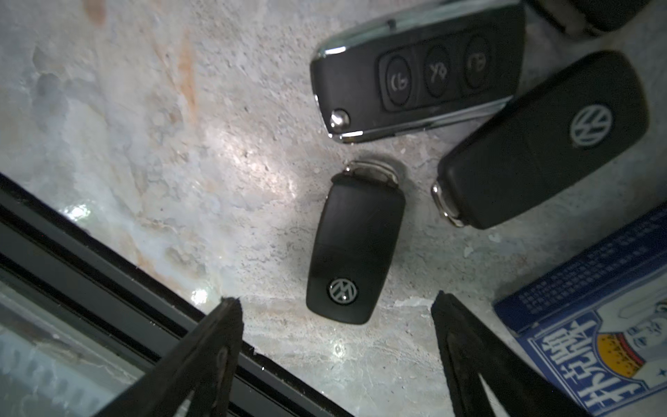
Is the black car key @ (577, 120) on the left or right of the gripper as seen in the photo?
right
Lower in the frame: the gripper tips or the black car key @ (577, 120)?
the gripper tips
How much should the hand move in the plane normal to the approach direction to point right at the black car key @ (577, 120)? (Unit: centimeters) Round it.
9 cm right and 8 cm up
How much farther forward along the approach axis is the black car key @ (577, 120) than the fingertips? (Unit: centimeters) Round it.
approximately 3 cm
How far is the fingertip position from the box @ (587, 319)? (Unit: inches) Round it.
approximately 4 in
